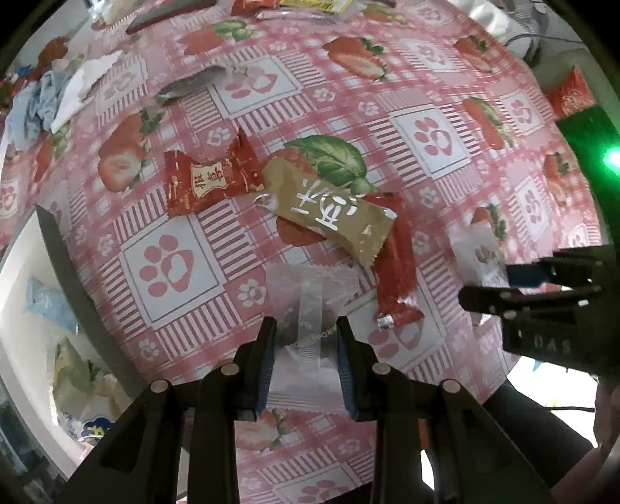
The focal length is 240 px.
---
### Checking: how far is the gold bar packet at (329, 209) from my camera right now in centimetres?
14.1 cm

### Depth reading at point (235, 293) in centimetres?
15.3 cm

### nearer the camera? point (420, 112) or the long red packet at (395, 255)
The long red packet at (395, 255)

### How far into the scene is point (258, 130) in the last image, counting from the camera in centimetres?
16.1 cm

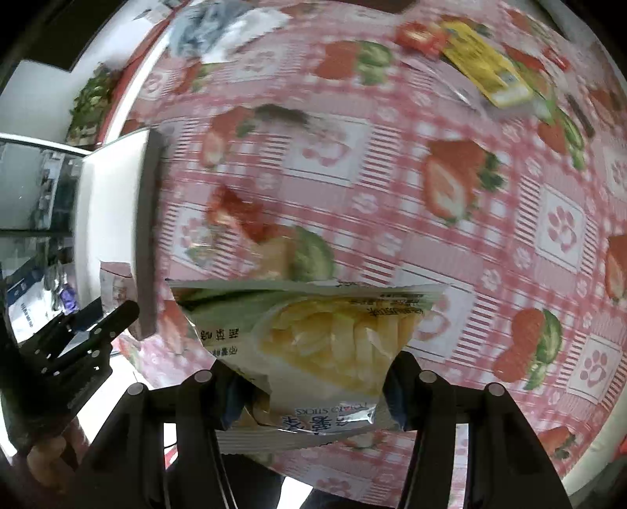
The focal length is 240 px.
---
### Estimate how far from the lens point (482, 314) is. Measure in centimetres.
17.6 cm

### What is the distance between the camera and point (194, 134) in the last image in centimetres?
27.6 cm

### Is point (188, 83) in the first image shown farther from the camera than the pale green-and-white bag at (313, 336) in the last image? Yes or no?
Yes

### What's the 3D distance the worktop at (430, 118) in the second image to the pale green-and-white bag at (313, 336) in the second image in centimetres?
22.8 cm

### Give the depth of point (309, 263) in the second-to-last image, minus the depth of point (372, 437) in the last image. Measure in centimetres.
-4.9 cm

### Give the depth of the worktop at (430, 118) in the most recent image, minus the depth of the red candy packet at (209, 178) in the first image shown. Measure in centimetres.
5.1 cm

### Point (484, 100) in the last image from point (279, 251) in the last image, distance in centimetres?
27.7 cm

